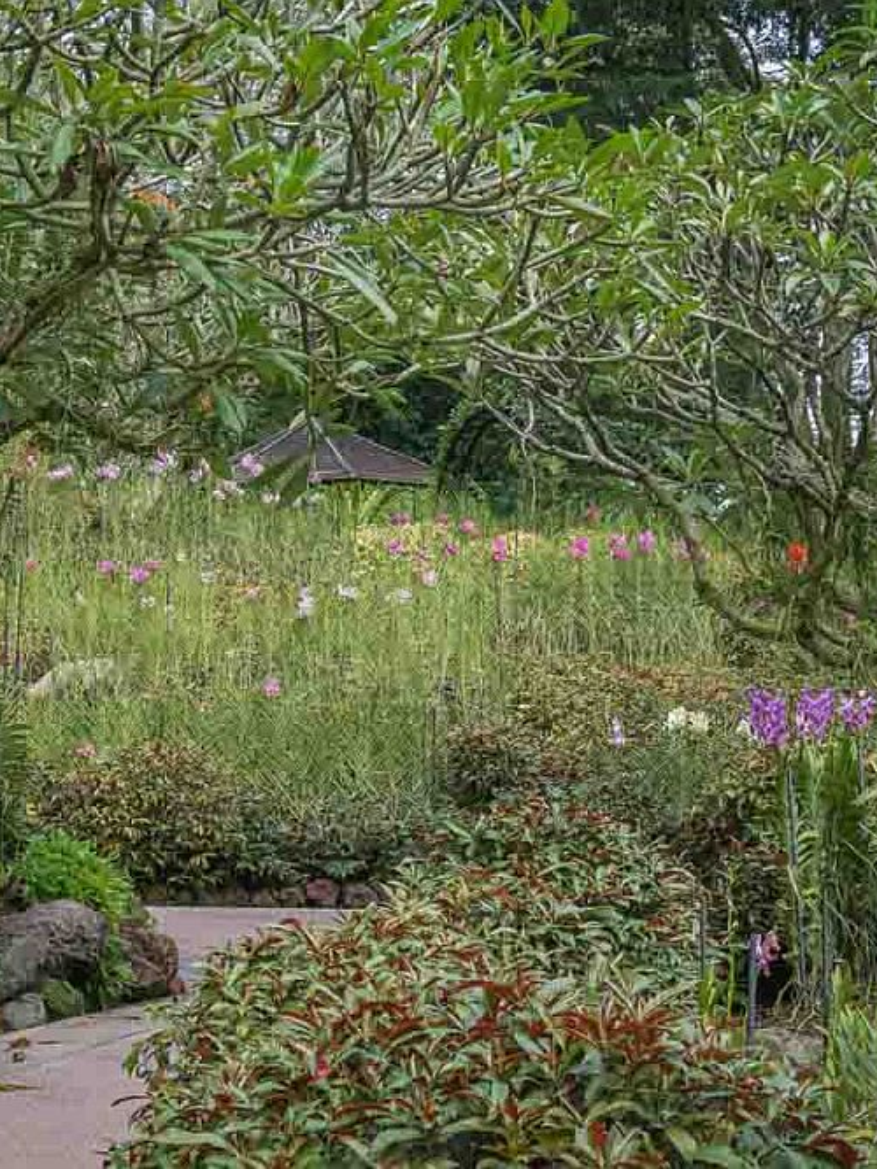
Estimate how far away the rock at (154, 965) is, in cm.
541.8
